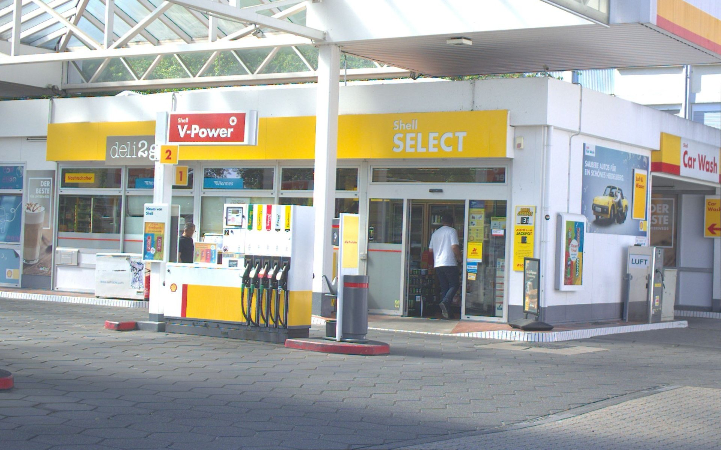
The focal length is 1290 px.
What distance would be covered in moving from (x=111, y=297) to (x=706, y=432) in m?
16.5

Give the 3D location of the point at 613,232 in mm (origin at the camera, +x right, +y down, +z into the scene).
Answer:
(4762, 219, 23985)

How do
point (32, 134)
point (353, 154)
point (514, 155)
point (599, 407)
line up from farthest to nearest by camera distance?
point (32, 134) > point (353, 154) > point (514, 155) > point (599, 407)

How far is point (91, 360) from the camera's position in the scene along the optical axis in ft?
47.8

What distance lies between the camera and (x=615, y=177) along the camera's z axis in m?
24.0

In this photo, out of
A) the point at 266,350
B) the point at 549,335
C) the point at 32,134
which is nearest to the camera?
the point at 266,350

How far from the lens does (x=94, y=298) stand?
85.2ft

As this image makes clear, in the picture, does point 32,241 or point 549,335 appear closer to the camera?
point 549,335

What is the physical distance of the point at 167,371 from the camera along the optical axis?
1382cm

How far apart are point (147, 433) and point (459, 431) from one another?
2.72m

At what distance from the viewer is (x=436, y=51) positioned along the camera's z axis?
77.4 ft

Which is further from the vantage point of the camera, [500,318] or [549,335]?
[500,318]

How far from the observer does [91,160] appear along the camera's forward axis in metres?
27.8

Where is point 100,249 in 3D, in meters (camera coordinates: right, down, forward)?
(-5.52, 0.62, 27.61)

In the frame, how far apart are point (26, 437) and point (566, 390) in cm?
665

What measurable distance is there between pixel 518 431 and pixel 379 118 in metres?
13.0

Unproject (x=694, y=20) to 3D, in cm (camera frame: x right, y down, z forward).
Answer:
(545, -322, 2086)

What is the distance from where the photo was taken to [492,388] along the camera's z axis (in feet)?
45.4

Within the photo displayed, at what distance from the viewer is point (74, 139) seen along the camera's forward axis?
27.6 metres

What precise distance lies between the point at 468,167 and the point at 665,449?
42.3 feet

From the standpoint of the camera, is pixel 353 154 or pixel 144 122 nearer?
pixel 353 154

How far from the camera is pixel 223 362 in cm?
1501

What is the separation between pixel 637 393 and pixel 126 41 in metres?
19.8
